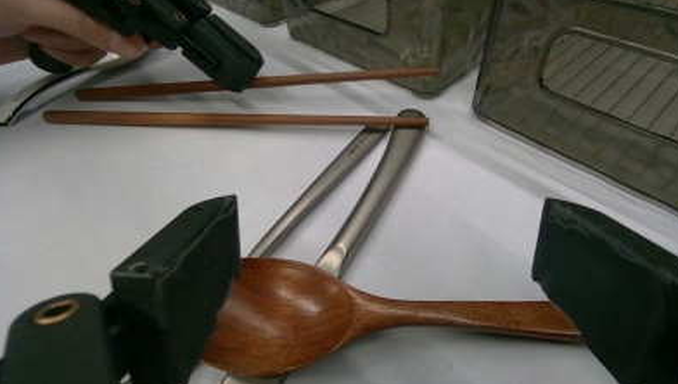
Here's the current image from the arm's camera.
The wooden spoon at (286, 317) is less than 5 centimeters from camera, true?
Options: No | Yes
No
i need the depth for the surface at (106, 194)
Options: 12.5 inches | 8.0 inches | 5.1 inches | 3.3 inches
8.0 inches
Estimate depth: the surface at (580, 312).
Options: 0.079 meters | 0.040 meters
0.079 meters
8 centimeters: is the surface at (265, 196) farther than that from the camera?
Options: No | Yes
Yes
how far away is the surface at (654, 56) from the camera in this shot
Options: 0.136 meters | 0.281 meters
0.136 meters
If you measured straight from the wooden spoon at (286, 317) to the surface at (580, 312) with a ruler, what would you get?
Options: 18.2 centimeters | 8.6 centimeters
8.6 centimeters
